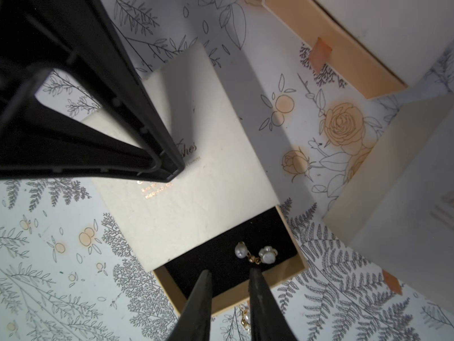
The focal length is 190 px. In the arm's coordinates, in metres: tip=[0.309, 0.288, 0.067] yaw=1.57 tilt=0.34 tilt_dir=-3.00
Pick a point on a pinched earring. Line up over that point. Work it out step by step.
Pinched earring: at (268, 252)
Where the gripper would land: (232, 245)
Offset right in the image ≈ 0.023 m
Offset up in the image ≈ -0.002 m
Image right, in the arm's axes = (cos(yaw), sin(yaw)) = (cos(1.57), sin(1.57)) = (0.001, 1.000)
Image up, in the arm's axes = (-sin(yaw), cos(yaw)) = (-1.000, 0.001)
Move = offset right × image right + offset up × image up = 0.023 × (0.001, 1.000) + (-0.002) × (-1.000, 0.001) = (0.002, 0.023) m
New position = tip + move = (0.309, 0.288) + (0.002, 0.023) = (0.311, 0.311) m
Length of the move = √(0.002² + 0.023²) = 0.023 m
Lined up to begin with (within 0.02 m)? 0.023 ≥ 0.02, so no
